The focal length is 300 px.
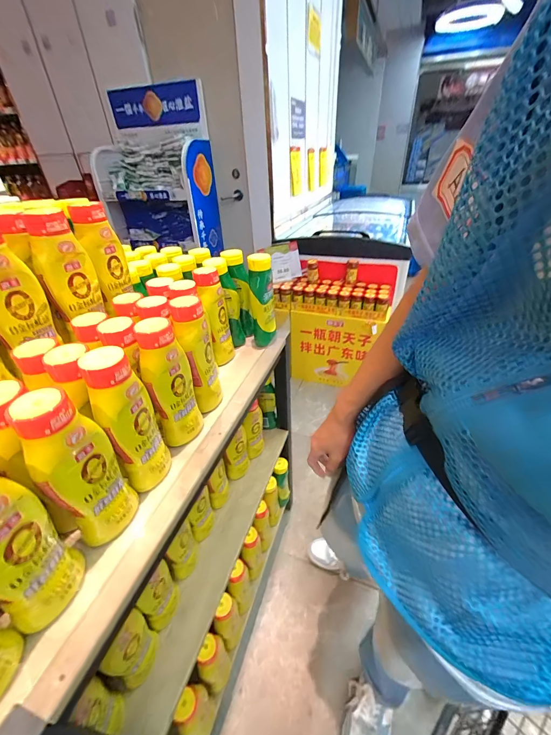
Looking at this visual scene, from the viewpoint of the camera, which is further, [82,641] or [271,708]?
[271,708]

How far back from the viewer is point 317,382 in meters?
1.959

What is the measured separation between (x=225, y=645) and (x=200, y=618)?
0.302m

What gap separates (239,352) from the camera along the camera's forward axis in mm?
772

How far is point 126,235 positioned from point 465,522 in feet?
6.961

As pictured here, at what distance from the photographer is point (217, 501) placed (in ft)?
2.575

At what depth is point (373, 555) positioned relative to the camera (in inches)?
14.91

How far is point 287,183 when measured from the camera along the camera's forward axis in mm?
1959

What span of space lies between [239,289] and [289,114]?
5.406ft

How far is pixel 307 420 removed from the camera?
1732mm

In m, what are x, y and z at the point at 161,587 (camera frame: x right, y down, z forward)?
(-0.217, 0.418, 0.573)

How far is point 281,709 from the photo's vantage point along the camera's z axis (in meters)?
0.841

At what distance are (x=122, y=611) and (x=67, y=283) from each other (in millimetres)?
446

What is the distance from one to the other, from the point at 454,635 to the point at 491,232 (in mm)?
371

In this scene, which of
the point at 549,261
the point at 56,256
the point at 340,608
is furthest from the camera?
the point at 340,608

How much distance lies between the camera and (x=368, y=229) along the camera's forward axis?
2.565 m

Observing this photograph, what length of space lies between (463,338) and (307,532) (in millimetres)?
1163

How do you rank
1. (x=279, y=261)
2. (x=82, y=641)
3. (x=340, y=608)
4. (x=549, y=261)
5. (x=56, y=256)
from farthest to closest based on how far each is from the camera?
(x=279, y=261), (x=340, y=608), (x=56, y=256), (x=82, y=641), (x=549, y=261)

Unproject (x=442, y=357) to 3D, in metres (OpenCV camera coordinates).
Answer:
(0.151, -0.009, 0.272)

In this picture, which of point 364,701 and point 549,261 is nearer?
point 549,261

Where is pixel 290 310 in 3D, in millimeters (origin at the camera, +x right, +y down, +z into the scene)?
(90, -332, 1761)

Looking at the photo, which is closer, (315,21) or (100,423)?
(100,423)

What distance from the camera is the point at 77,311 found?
478mm
